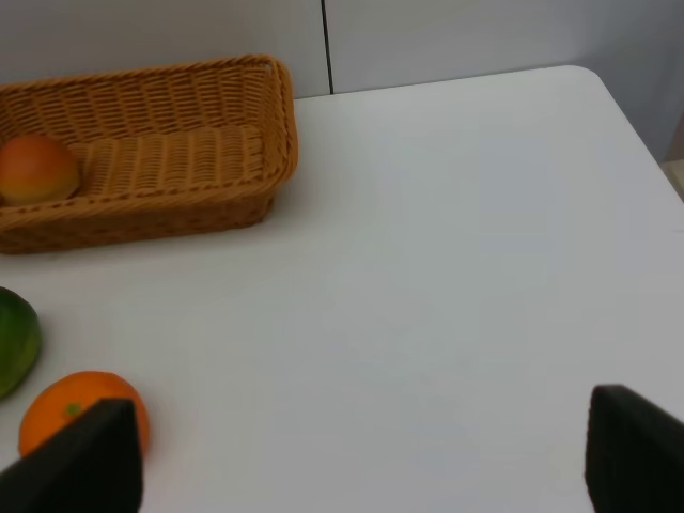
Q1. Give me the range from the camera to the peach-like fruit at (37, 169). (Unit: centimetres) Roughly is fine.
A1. Around 54 centimetres.

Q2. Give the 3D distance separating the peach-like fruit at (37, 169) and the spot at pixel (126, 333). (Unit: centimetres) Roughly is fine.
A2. Around 17 centimetres.

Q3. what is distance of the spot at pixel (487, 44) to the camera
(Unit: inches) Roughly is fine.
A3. Around 26 inches.

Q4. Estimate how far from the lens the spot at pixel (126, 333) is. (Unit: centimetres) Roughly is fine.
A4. Around 48 centimetres.

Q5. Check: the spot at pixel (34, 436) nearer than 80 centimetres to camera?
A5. Yes.

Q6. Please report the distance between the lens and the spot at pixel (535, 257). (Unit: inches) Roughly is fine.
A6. Around 20 inches.

